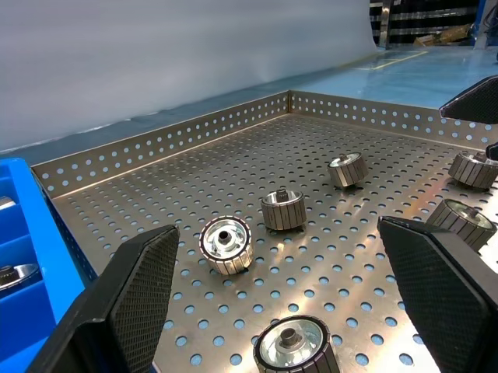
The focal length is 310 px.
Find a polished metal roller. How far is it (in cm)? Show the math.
Location: (284, 209)
Endpoints: (263, 212), (304, 205)
Apparent size = √((304 − 263)² + (212 − 205)²) = 42 px
True size ≈ 3.6 cm
Distance = focal length × true size / apparent size = 310 × 3.6 / 42 = 26.6 cm
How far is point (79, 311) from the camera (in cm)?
6.1
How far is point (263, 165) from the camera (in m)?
0.388
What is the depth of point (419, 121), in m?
0.414
